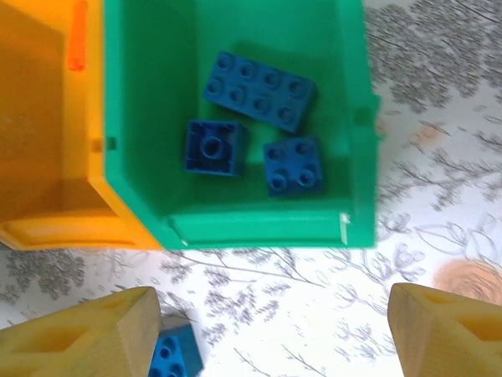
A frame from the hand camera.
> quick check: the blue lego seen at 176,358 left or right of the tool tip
Left for the blue lego seen at 176,358.
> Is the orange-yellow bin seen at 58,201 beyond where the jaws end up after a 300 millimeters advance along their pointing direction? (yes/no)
no
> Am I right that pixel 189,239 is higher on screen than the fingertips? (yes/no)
Yes.
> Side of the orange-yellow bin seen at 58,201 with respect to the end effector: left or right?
Easy: left.
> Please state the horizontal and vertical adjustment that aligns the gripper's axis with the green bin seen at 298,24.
To center the green bin seen at 298,24 on the tool axis, the gripper moves 1.8 centimeters right and 7.1 centimeters up.
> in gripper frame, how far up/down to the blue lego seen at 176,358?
The up/down offset of the blue lego seen at 176,358 from the tool axis, in gripper coordinates, is 11.7 centimeters down.
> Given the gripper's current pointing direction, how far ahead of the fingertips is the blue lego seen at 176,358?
6.6 centimeters or so.
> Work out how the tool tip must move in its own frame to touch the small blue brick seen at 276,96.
Go 0.3 centimeters right, 3.3 centimeters up and 12.1 centimeters forward.
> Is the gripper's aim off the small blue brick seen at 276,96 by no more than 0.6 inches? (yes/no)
no
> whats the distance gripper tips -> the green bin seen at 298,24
Something like 17.6 centimeters.
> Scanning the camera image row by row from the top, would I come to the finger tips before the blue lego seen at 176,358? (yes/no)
Yes.
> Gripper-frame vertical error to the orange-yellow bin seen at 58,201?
Move the gripper 5.2 centimeters down.
